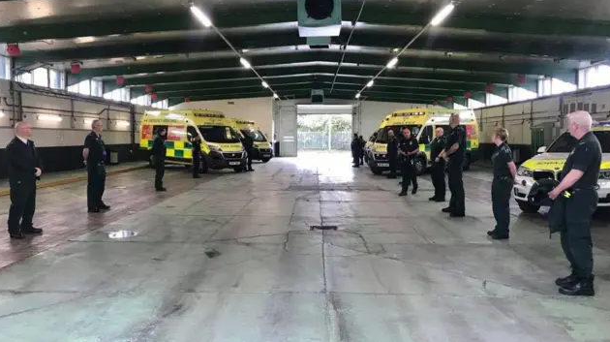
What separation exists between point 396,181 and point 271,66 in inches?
403

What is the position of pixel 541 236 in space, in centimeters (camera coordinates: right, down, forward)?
(352, 98, 711)

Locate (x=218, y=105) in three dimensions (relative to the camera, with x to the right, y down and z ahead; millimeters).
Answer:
(-6165, -4683, 33947)

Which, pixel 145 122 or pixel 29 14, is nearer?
pixel 29 14

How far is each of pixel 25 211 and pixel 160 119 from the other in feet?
43.9

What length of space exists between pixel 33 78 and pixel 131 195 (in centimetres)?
791

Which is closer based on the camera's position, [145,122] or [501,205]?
[501,205]

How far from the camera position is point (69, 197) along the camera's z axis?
38.6 ft

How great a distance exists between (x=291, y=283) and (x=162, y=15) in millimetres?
10600

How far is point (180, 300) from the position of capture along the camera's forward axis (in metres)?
4.34

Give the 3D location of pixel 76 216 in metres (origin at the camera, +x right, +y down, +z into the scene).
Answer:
(-4.26, 0.85, 8.88)

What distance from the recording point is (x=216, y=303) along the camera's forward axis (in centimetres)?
425

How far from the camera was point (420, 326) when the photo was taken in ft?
12.3

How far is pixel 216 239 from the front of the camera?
6.89 metres

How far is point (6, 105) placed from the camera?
1459cm

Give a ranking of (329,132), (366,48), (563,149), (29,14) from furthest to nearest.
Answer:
(329,132)
(366,48)
(29,14)
(563,149)

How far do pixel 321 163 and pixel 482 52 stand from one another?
12791 mm

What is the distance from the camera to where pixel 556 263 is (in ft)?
18.5

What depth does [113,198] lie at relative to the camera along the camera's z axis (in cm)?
1154

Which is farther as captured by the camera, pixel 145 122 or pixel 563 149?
pixel 145 122

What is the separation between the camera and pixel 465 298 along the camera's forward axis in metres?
4.41

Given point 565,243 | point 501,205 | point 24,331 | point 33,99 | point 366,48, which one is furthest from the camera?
point 366,48

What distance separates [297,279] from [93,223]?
188 inches
